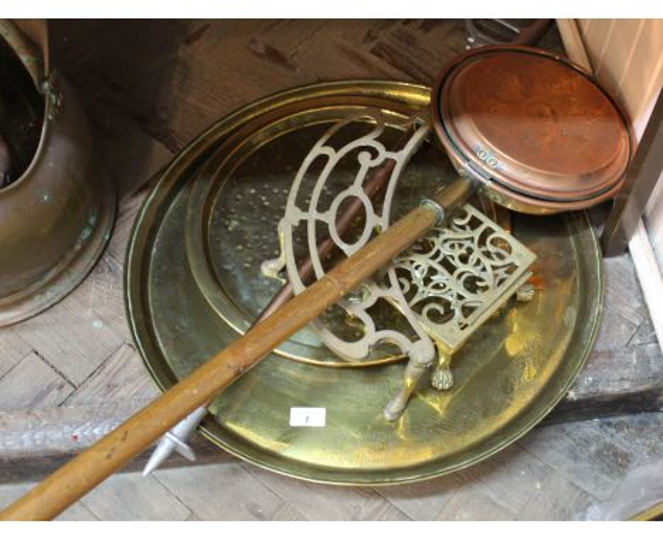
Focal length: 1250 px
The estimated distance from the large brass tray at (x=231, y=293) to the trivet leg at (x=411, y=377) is 0.28m.
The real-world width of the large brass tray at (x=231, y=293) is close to 0.60m.
